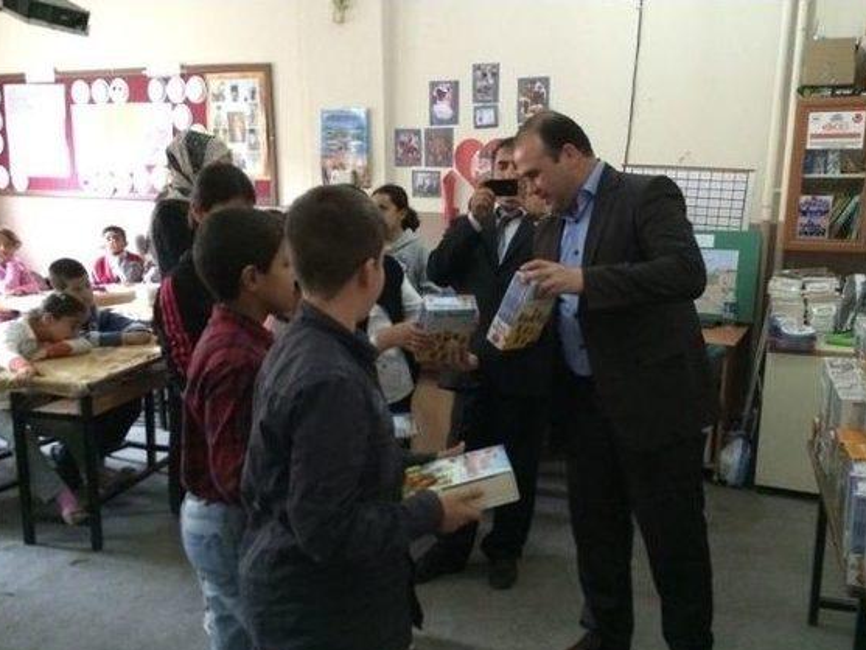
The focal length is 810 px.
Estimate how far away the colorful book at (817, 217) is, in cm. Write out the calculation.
Edge pixels: (815, 194), (815, 239)
Actual span ≈ 21.6 cm
Span in the image = 239 − 194 = 45 px
Distance = focal length × actual span / span in the image = 810 × 21.6 / 45 = 388.8 cm
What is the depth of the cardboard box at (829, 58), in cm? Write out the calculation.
Edge pixels: (802, 62), (857, 62)
Actual span ≈ 25.2 cm
Span in the image = 857 − 802 = 55 px
Distance = focal length × actual span / span in the image = 810 × 25.2 / 55 = 371.1 cm
